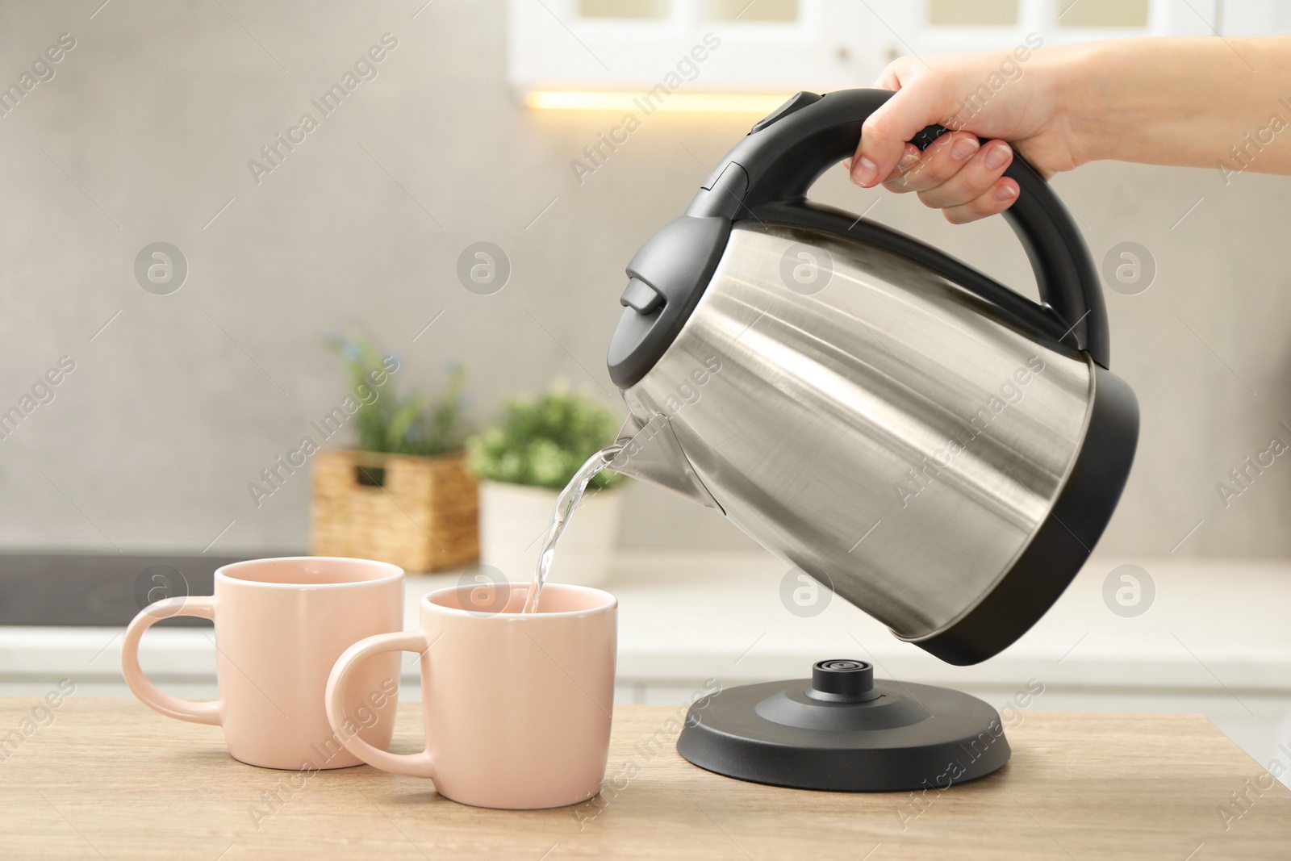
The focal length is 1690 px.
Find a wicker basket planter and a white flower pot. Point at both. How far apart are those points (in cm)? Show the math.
Wicker basket planter: pixel (395, 509), depth ≈ 147.2 cm
White flower pot: pixel (529, 528), depth ≈ 142.6 cm
Offset in the image plane ≈ 12.1 cm
Depth offset = 147.2 − 142.6 = 4.6 cm
Total distance = √(offset in the image plane² + depth offset²) = √(12.1² + 4.6²) = 12.9 cm
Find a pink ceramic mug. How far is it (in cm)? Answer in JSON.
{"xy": [503, 695], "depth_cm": 68.3}
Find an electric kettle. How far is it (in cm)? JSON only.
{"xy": [875, 391], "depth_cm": 70.7}
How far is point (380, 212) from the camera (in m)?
1.680
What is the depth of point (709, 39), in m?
1.431
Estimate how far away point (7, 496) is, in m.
1.683
